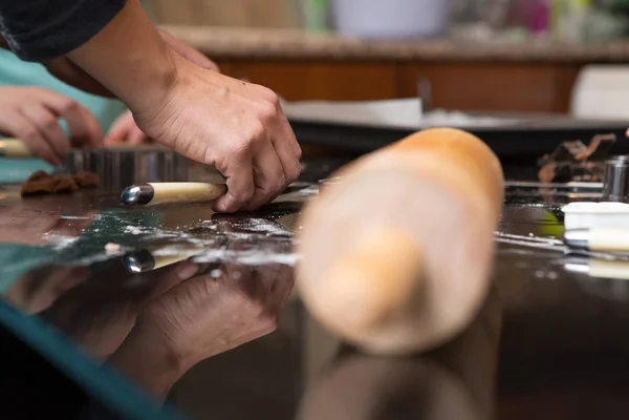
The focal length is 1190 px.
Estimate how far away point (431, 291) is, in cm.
43.6
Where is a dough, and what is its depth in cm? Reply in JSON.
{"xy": [58, 183], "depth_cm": 76.0}
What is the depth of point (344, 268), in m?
0.433
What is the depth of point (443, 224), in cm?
43.3
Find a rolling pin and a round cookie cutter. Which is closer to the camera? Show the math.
Rolling pin: at (403, 242), depth ≈ 43.4 cm
Round cookie cutter: at (138, 166), depth ≈ 83.7 cm
Compare the depths: 43.4 < 83.7
Closer to the camera: rolling pin
